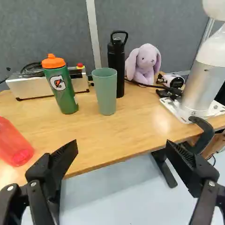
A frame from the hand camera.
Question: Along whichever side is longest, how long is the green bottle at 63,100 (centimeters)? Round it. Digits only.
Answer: 22

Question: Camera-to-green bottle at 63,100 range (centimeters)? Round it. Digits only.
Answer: 42

